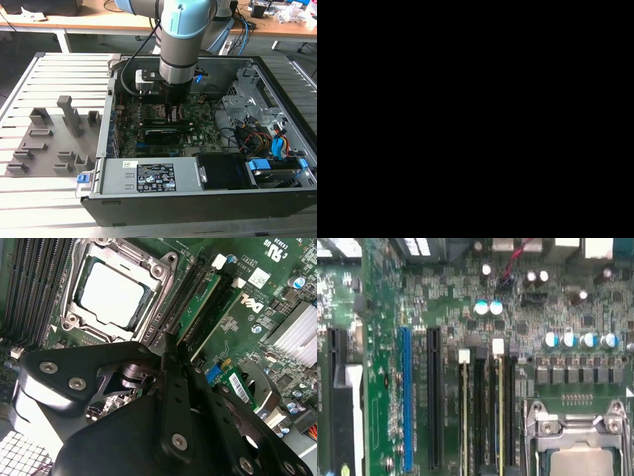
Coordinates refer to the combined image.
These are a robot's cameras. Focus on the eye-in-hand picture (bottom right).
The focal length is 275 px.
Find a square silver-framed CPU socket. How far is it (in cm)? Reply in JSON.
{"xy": [575, 469], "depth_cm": 18.1}
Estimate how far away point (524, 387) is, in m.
0.184
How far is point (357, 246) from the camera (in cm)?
15.9
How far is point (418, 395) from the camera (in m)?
0.179
